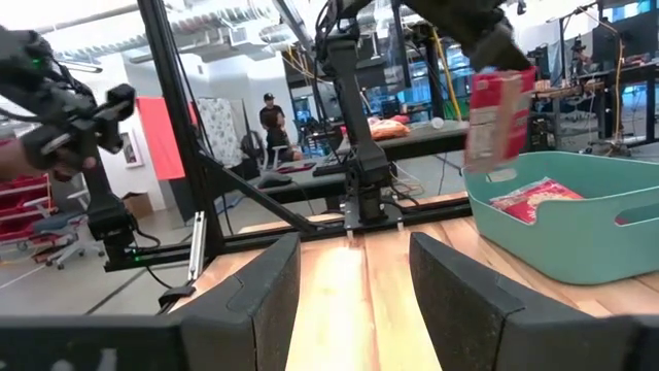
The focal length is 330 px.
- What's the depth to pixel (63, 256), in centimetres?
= 365
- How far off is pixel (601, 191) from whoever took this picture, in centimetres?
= 47
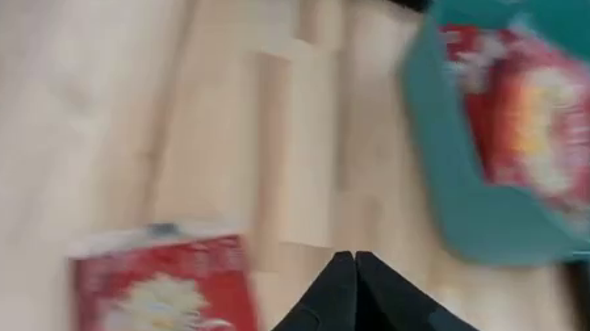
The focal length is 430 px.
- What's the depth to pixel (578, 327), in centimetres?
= 37
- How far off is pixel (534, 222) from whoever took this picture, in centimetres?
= 26
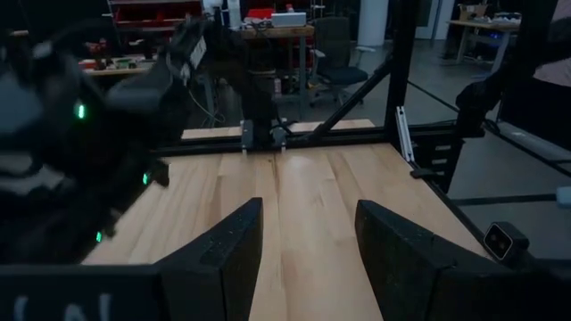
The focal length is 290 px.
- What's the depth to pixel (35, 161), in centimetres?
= 19
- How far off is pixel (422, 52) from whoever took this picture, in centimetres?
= 516
